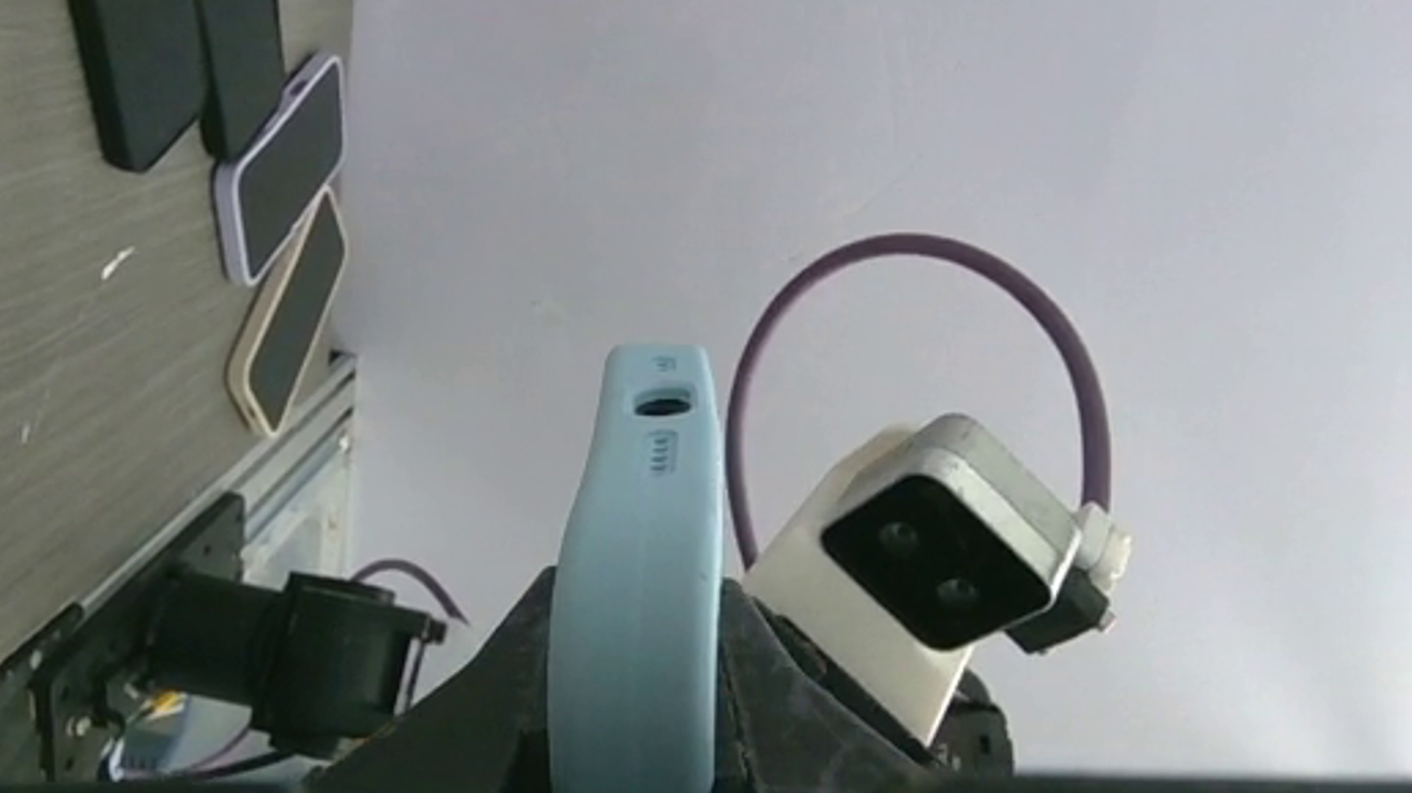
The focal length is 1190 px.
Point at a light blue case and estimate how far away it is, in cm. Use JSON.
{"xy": [638, 575], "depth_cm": 9.9}
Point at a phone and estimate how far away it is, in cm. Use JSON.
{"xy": [269, 184], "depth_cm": 64.3}
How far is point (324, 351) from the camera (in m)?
0.82
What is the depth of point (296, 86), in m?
0.66
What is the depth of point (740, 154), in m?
0.79
